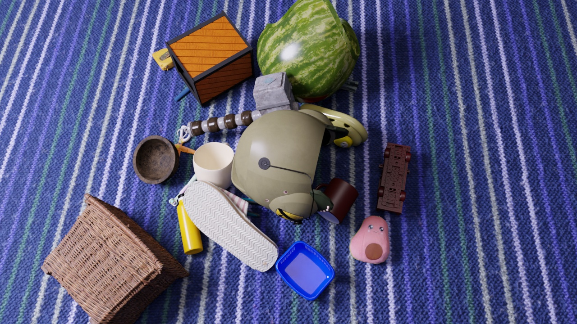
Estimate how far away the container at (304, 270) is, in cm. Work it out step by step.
Opposite edges: (284, 252), (325, 288)
Actual size: about 11.9 cm
Size in pixels = sqrt((325 - 284)^2 + (288 - 252)^2) = 55 px
Focal length: about 410 px
Distance from the camera = focal length * actual size / size in pixels = 410 * 11.9 / 55 = 88.7 cm
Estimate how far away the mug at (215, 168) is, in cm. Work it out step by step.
Opposite edges: (217, 142), (217, 186)
Actual size: about 10.8 cm
Size in pixels = 186 - 142 = 44 px
Distance from the camera = focal length * actual size / size in pixels = 410 * 10.8 / 44 = 100.6 cm
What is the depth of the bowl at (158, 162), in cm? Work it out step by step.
Opposite edges: (155, 135), (155, 184)
Actual size: about 12.3 cm
Size in pixels = 184 - 135 = 49 px
Distance from the camera = focal length * actual size / size in pixels = 410 * 12.3 / 49 = 102.9 cm
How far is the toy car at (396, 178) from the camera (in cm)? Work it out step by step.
Opposite edges: (398, 144), (387, 211)
Actual size: about 16.1 cm
Size in pixels = sqrt((398 - 387)^2 + (211 - 144)^2) = 68 px
Distance from the camera = focal length * actual size / size in pixels = 410 * 16.1 / 68 = 97.1 cm
